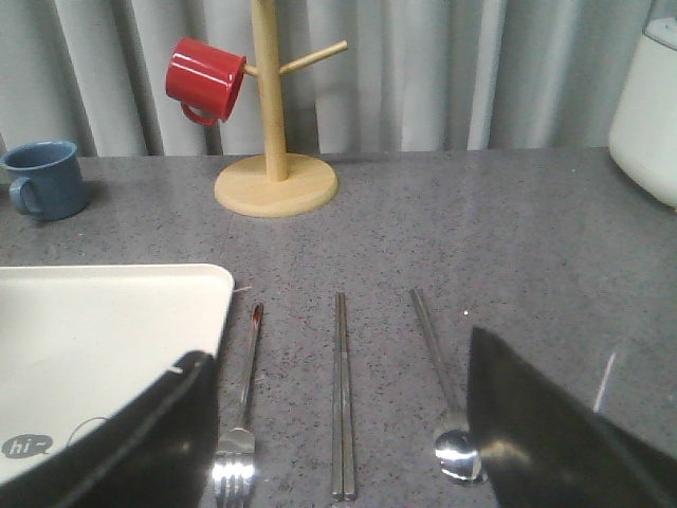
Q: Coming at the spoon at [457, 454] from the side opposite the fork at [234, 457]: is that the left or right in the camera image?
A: right
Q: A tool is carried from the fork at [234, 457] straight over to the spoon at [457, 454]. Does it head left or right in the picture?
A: right
